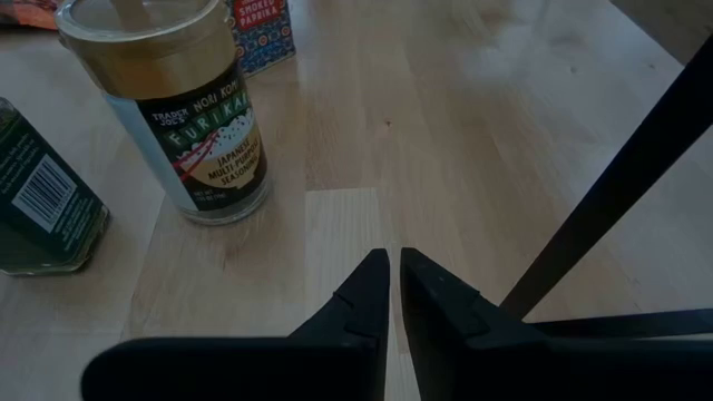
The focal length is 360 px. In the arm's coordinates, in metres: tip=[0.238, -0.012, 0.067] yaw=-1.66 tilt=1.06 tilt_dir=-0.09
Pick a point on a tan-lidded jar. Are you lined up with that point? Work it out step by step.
Tan-lidded jar: at (152, 46)
Spot straight below the gripper: (378, 351)
Error right in the image ≈ -0.087 m
Error up in the image ≈ 0.070 m
Image right, in the arm's axes = (cos(yaw), sin(yaw)) = (cos(-1.66), sin(-1.66)) = (-0.089, -0.996)
Image up, in the arm's axes = (-sin(yaw), cos(yaw)) = (0.996, -0.089)
Move = error right × image right + error up × image up = -0.087 × (-0.089, -0.996) + 0.070 × (0.996, -0.089) = (0.077, 0.080) m
Target = tip + move = (0.238, -0.012) + (0.077, 0.080) = (0.315, 0.068) m
Length of the move = √(0.077² + 0.080²) = 0.111 m
Lined up (within 0.02 m)? 0.111 ≥ 0.02, so no
